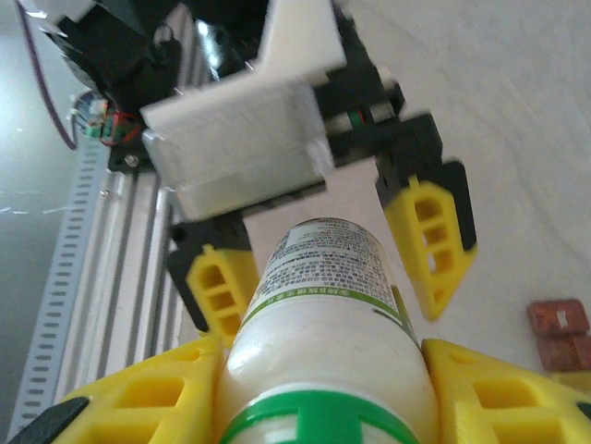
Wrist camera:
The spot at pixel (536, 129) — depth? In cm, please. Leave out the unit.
38.5
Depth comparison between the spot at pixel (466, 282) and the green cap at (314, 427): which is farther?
spot at pixel (466, 282)
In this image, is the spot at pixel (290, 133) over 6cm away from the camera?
yes
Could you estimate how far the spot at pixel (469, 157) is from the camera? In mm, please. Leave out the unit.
384
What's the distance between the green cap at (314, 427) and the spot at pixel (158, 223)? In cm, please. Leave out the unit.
38.8
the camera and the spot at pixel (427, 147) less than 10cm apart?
no
